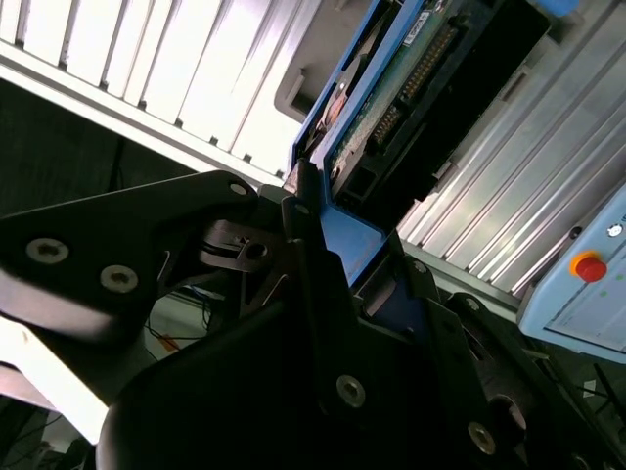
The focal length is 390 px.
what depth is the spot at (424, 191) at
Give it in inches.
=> 5.2 inches
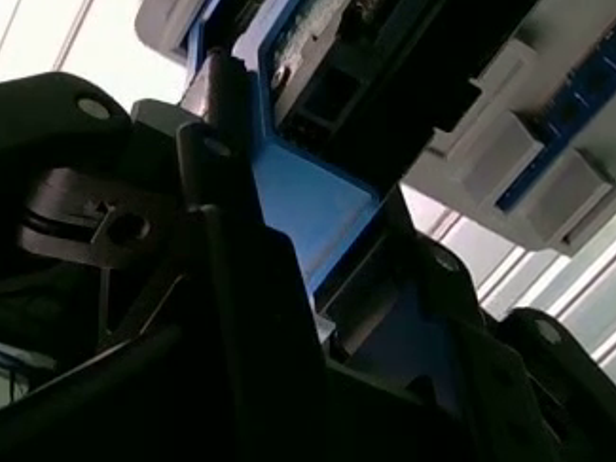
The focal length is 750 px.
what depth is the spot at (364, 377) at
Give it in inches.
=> 3.7 inches
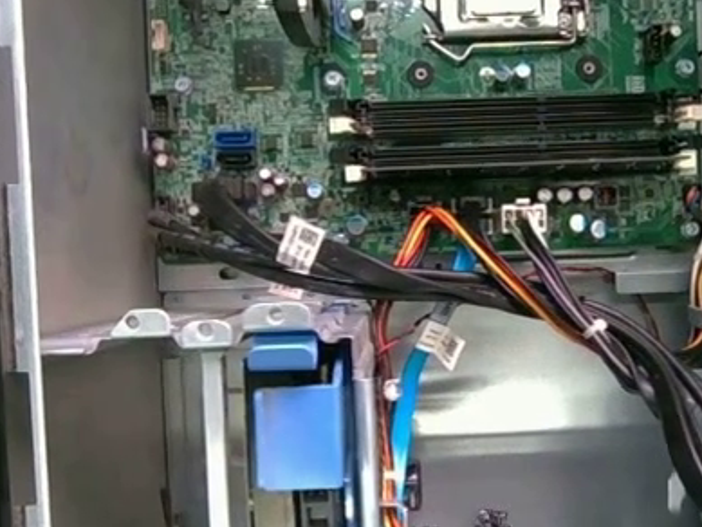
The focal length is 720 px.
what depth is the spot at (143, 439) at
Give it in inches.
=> 12.1 inches
